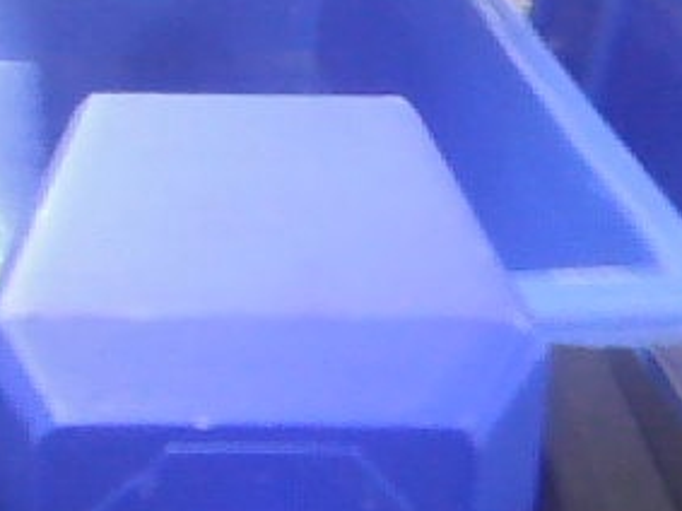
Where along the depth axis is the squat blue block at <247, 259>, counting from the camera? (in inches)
It's 3.7 in away.

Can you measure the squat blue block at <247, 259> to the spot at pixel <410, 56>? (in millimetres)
It comes to 517 mm.

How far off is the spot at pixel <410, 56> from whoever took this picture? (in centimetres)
Estimated at 59.9 cm.

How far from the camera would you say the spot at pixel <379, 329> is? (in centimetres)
Maybe 8.8 cm.

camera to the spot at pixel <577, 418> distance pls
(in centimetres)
It's about 9.9 cm away.

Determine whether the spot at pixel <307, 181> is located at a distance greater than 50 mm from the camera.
Yes

